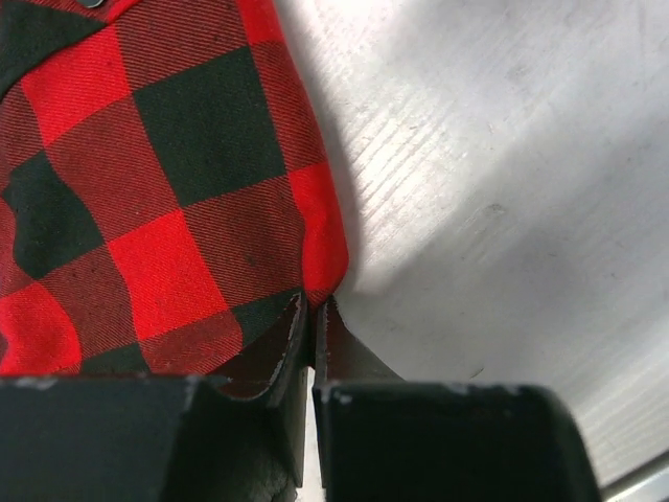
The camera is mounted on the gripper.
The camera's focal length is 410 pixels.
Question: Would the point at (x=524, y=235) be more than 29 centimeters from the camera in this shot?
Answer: No

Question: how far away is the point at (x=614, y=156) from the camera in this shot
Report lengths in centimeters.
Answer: 12.0 centimeters

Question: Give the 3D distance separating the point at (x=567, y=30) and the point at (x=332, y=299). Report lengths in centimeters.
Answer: 10.6 centimeters

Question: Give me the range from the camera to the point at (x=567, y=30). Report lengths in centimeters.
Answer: 11.8 centimeters

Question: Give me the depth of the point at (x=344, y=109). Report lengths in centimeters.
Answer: 14.1 centimeters

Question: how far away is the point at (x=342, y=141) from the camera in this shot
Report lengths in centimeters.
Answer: 14.3 centimeters

